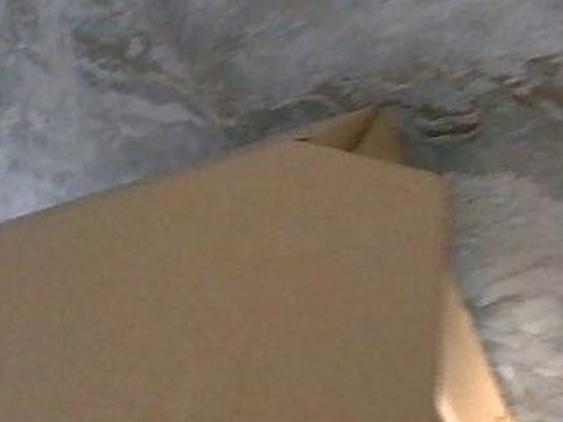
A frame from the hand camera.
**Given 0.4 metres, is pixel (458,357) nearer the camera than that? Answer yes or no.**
Yes

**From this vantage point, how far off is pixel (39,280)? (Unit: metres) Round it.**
0.25 metres

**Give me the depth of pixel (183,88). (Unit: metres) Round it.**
0.37 metres

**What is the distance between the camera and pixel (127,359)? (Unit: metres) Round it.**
0.20 metres

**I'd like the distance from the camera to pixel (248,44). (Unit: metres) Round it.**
0.32 metres

